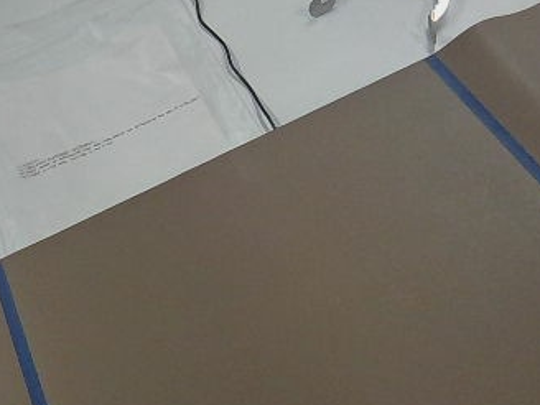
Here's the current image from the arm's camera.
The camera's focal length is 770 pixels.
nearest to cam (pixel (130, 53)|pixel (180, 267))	pixel (180, 267)
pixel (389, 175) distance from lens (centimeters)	60.3
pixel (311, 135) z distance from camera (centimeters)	63.4
